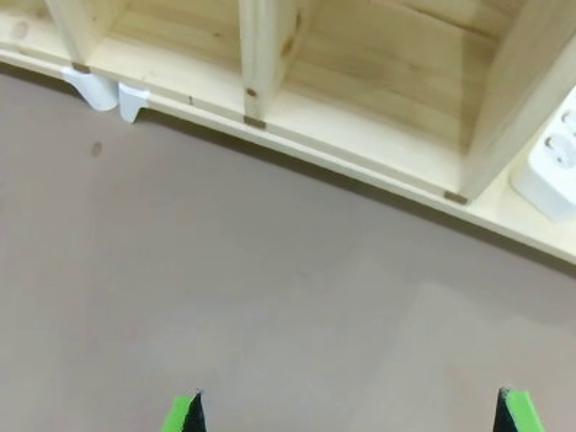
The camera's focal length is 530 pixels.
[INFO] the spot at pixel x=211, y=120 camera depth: 47.8 cm
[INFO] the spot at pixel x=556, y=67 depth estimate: 27.1 cm
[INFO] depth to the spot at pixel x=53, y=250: 47.6 cm
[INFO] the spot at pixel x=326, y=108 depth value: 46.4 cm
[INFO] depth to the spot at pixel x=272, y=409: 43.0 cm
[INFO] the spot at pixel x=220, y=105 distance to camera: 46.3 cm
